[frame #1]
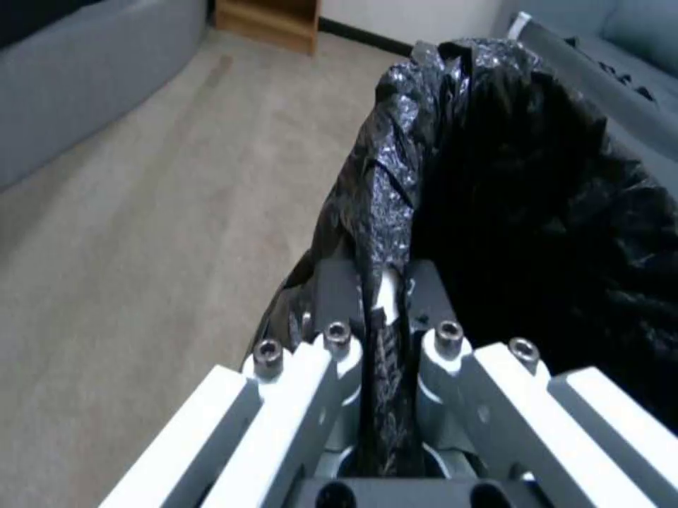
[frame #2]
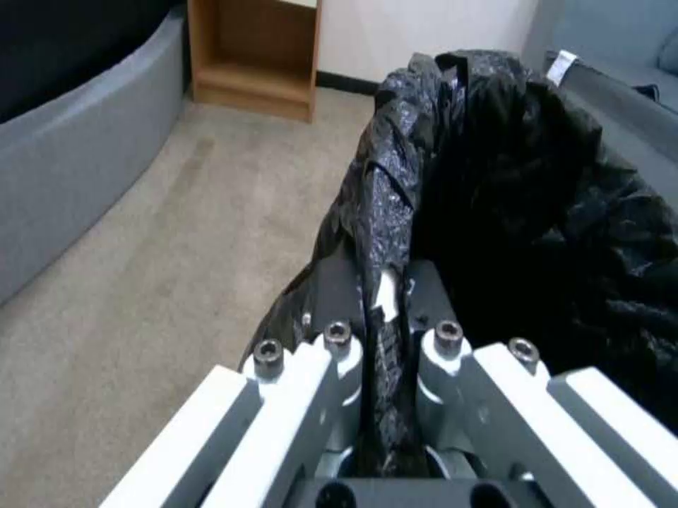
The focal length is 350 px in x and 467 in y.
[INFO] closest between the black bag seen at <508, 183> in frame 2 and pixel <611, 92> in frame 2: The black bag seen at <508, 183> in frame 2
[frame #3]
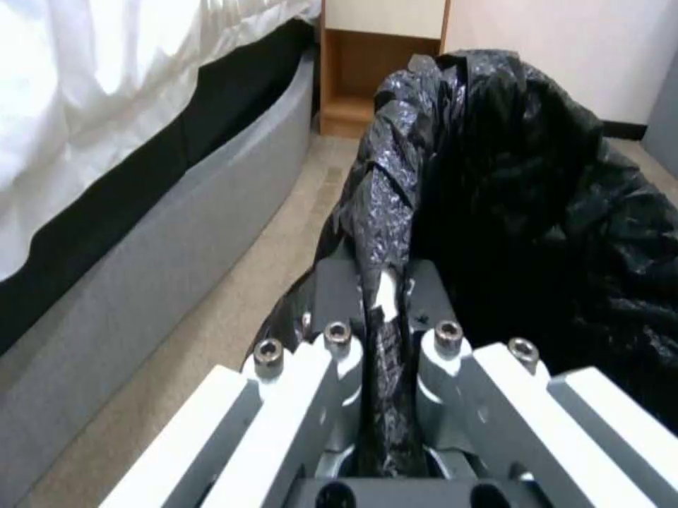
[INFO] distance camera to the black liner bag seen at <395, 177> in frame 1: 12 cm
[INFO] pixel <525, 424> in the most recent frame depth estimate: 6 cm
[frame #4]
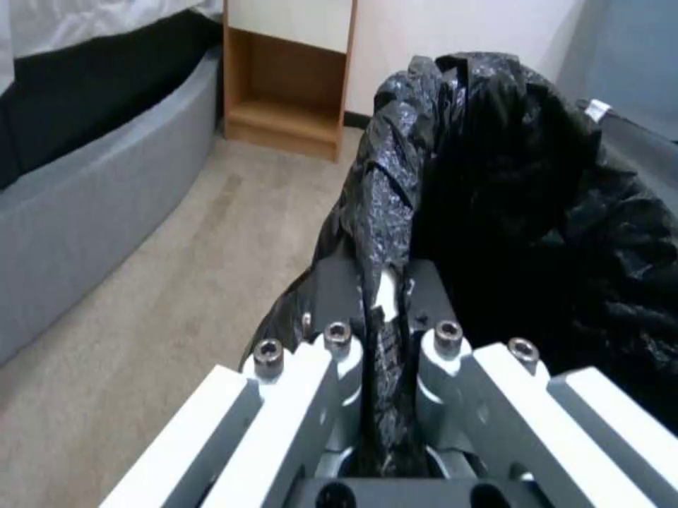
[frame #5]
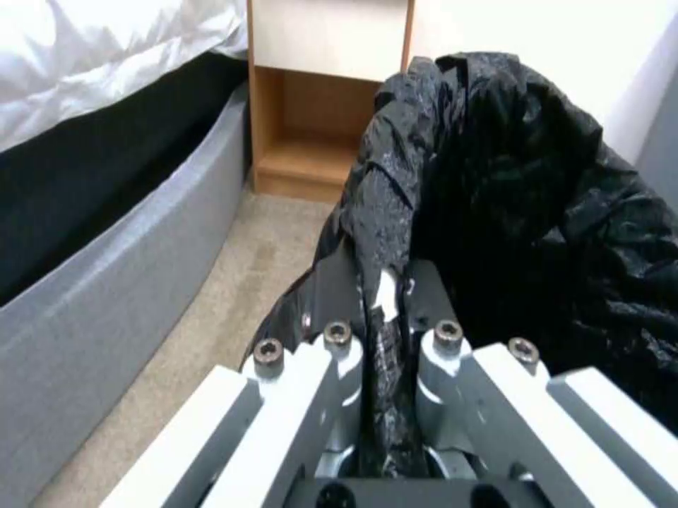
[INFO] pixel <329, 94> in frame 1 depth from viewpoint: 123 cm
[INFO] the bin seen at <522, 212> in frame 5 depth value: 20 cm
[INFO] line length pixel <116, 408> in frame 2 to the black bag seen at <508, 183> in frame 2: 53 cm
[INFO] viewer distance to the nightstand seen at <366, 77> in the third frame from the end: 145 cm
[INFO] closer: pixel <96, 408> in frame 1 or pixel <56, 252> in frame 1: Pixel <96, 408> in frame 1
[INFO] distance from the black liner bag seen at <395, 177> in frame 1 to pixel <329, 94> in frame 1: 118 cm
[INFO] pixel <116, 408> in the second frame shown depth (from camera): 48 cm
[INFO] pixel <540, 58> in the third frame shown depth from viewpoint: 131 cm
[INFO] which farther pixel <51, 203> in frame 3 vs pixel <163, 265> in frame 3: Pixel <163, 265> in frame 3
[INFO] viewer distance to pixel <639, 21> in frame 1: 130 cm
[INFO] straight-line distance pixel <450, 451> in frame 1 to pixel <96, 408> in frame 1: 50 cm
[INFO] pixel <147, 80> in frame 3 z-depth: 40 cm
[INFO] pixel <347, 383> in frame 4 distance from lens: 9 cm
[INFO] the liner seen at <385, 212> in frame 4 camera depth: 12 cm
